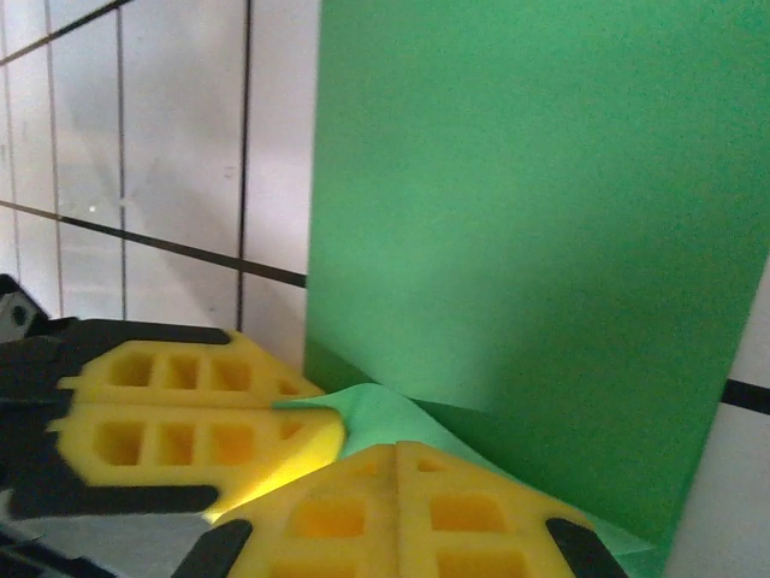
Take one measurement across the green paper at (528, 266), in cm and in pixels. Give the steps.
Actual span ≈ 10.0 cm
Edges: (311, 256), (758, 278)
Span in the image = sqrt((758 - 311)^2 + (278 - 256)^2) = 448 px
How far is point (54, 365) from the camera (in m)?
0.11
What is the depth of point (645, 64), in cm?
7.7
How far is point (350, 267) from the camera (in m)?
0.12
